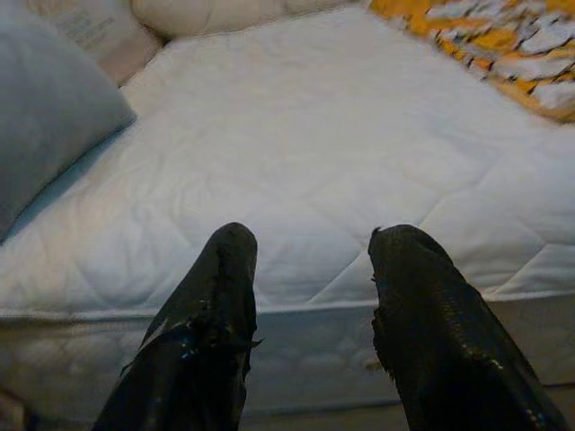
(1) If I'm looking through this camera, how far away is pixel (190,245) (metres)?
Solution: Pixel (190,245) sits about 0.403 metres away.
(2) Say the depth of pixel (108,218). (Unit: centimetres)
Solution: 43.6 centimetres from the camera.
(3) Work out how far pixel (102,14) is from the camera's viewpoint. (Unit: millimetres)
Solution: Pixel (102,14) sits about 970 millimetres away.
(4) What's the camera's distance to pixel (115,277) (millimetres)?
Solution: Around 397 millimetres.
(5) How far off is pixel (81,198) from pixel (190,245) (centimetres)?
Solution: Approximately 18.6 centimetres.
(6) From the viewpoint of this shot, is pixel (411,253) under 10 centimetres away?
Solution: Yes.
